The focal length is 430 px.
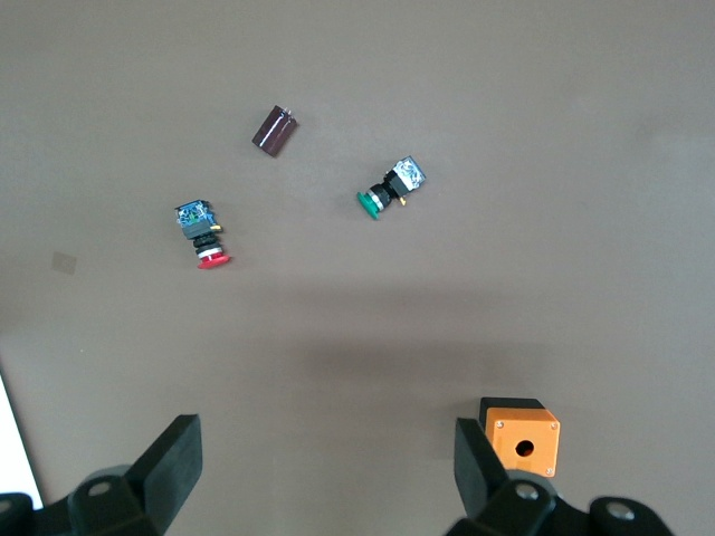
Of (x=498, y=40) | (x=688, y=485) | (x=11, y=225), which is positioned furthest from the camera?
(x=688, y=485)

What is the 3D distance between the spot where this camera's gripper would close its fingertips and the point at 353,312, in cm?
38.5

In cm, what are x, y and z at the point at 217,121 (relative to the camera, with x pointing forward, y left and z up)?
(51.7, 17.2, 17.8)

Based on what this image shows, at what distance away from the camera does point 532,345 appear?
1.813ft

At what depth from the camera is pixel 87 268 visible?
544 mm

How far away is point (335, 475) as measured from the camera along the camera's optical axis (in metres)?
0.582

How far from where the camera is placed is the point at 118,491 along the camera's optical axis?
4.29 inches

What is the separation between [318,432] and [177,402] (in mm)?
192

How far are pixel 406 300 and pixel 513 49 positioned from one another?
32.4cm

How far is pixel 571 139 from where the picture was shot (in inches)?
20.30

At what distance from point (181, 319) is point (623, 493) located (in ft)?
2.080

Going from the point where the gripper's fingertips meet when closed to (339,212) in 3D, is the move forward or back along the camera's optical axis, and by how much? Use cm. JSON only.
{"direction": "forward", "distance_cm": 36.7}

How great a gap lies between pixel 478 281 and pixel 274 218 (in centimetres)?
26.6

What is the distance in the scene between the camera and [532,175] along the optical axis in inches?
20.56

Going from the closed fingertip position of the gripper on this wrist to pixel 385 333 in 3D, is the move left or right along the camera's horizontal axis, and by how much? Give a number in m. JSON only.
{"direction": "right", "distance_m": 0.043}

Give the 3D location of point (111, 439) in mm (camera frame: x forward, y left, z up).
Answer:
(578, 336, -229)

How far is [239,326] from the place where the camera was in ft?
1.814

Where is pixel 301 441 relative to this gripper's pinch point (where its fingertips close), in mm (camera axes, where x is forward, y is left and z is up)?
(411, 68, -170)

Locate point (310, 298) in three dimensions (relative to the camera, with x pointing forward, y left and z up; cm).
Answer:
(54.7, 6.3, -3.7)

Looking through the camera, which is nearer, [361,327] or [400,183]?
[400,183]

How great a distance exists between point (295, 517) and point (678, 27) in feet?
2.554

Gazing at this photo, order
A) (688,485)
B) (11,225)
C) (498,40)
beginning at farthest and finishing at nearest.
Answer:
(688,485) → (11,225) → (498,40)

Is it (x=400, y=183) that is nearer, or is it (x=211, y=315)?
(x=400, y=183)

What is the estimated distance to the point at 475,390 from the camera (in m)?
0.562

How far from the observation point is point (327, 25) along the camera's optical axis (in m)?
0.500

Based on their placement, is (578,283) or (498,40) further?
(578,283)

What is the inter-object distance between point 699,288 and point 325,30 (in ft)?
1.836
